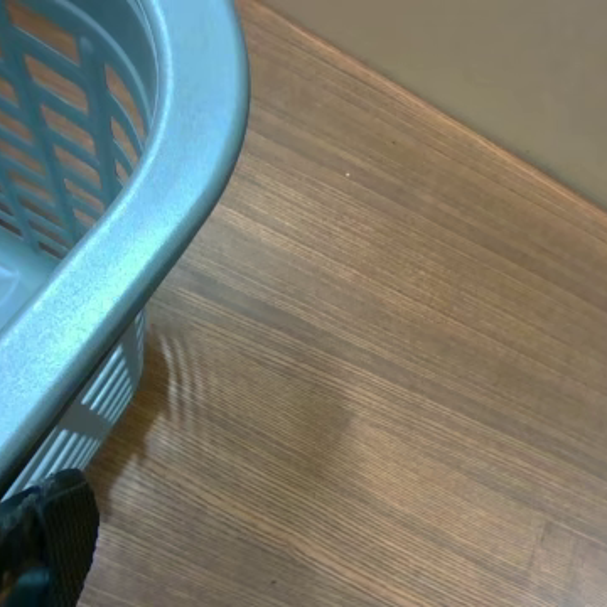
Left/right offset of the grey basket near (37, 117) with respect to the end effector? Tell me briefly.
0.128 metres to the left or so.
What forward advance puts the fingertips level with the grey basket? Tell me briefly.
Approx. 0.149 metres.
Wrist camera view: which way, up or down, to aim the gripper at the grey basket? Tell me briefly.
Up, in the image.
